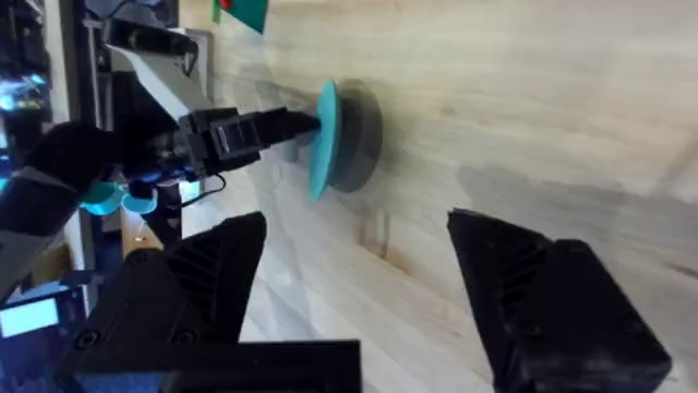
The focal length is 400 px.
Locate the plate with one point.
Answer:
(325, 138)

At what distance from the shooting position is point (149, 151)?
43.5 centimetres

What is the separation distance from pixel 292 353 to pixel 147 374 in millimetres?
35

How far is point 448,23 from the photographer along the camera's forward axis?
0.29 metres

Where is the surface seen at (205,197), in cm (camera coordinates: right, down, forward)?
(-26.4, 1.1, 71.1)

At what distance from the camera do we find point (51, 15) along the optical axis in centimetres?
180.0

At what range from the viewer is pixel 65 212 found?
1.245 feet

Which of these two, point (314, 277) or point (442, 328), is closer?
point (442, 328)

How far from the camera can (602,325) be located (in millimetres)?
109

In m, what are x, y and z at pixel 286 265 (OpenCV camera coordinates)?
(-0.088, 0.097, 0.518)

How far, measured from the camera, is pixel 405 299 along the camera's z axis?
1.167 feet

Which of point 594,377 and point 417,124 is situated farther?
point 417,124

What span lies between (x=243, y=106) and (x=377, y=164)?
0.924 feet

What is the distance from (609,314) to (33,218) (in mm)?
439

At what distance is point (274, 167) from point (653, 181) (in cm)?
40.1

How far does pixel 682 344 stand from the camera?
20.3 cm

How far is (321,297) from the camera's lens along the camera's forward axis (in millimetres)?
461

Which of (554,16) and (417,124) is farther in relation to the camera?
(417,124)
